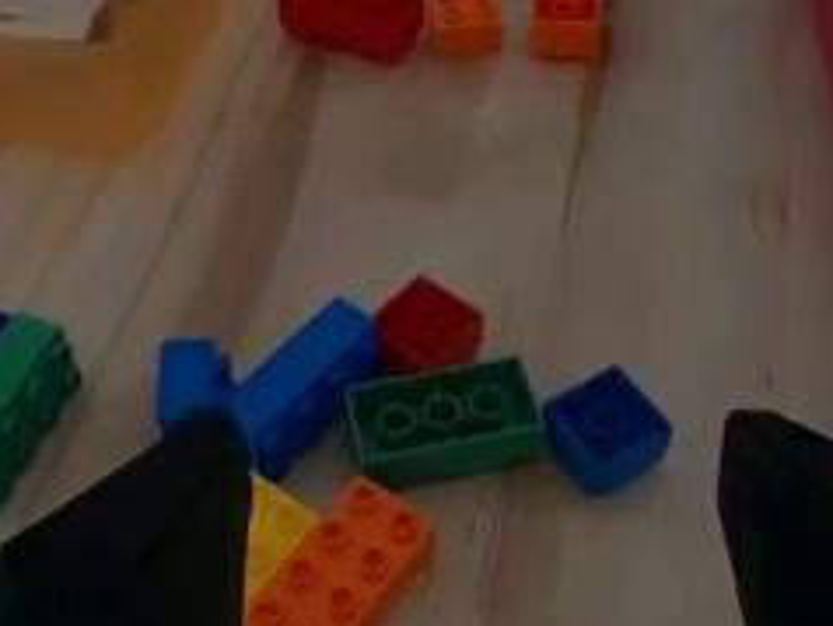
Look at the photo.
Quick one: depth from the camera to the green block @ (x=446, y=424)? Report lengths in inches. About 15.3in.
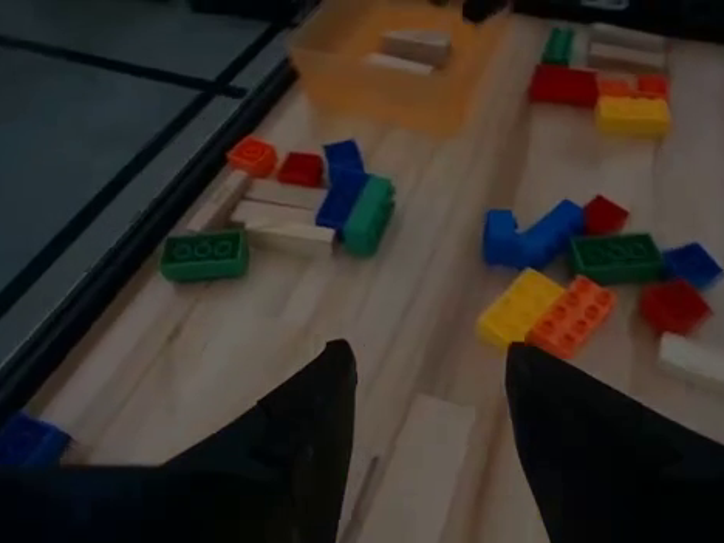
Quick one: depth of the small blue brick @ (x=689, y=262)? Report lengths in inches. About 14.7in.
